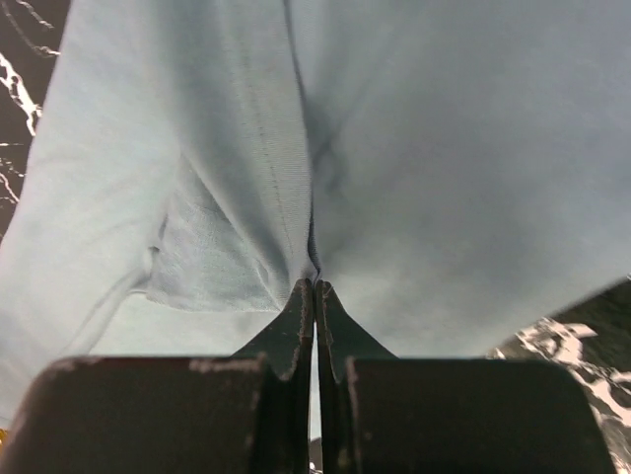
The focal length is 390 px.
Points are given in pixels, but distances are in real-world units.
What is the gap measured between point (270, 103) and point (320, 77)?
2.3 cm

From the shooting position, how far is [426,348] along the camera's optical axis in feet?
0.590

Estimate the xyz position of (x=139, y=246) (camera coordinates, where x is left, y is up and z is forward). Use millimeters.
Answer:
(106, -3, 227)

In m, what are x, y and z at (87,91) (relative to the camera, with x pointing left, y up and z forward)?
(0.118, 0.076, 0.195)

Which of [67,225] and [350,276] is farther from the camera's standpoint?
[67,225]

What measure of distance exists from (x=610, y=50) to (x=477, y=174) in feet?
0.166

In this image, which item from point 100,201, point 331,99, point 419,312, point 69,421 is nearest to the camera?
point 69,421

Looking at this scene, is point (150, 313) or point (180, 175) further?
point (150, 313)

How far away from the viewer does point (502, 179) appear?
13.8cm

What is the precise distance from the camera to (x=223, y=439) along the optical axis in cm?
3.0

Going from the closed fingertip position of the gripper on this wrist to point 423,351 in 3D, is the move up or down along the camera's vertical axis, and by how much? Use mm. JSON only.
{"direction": "down", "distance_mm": 32}

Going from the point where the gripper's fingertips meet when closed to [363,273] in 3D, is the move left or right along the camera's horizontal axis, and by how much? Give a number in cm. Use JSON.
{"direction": "right", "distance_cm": 2.2}

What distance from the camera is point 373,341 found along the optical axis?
3.52 inches

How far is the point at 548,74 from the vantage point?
0.392ft

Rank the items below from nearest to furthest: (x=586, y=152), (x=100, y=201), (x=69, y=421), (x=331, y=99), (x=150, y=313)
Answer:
(x=69, y=421) < (x=586, y=152) < (x=331, y=99) < (x=100, y=201) < (x=150, y=313)

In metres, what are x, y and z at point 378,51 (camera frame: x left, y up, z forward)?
(-0.021, 0.068, 0.137)

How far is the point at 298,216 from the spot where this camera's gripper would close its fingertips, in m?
0.037

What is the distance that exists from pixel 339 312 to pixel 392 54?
9.2 centimetres

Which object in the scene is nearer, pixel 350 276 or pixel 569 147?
pixel 569 147

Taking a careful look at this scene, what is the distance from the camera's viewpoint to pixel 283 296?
0.609 feet

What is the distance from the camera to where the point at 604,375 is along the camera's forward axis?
15.5 centimetres

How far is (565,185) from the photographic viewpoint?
131 mm

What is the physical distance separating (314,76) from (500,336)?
13.2 centimetres

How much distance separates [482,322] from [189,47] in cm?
16.8

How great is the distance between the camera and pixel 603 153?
12.2cm

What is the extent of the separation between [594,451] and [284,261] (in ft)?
0.507

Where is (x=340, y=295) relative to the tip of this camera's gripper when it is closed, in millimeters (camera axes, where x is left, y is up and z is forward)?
(-12, -7, 36)
